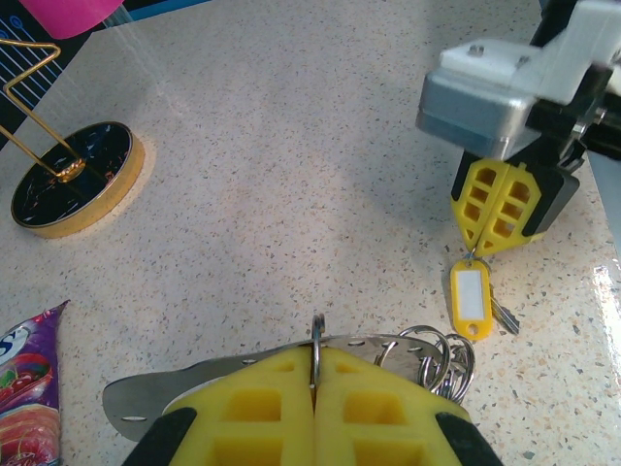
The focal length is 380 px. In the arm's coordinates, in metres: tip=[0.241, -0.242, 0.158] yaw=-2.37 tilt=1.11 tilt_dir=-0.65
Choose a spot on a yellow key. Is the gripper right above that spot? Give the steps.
Yellow key: pixel (470, 299)
Where the gripper would land: (394, 442)
Offset right in the picture ≈ 0.055 m
Offset up in the picture ≈ 0.075 m
Picture right, in the arm's axes = (cos(yaw), sin(yaw)) = (cos(-2.37), sin(-2.37)) = (-0.717, -0.697)
Picture up, in the arm's axes = (-sin(yaw), cos(yaw)) = (0.697, -0.717)
Move = offset right × picture right + offset up × picture up = 0.055 × (-0.717, -0.697) + 0.075 × (0.697, -0.717) = (0.013, -0.092) m
Target = tip + move = (0.241, -0.242) + (0.013, -0.092) = (0.254, -0.334) m
Distance to move = √(0.013² + (-0.092)²) = 0.093 m
Lined up (within 0.02 m)? 0.093 ≥ 0.02, so no
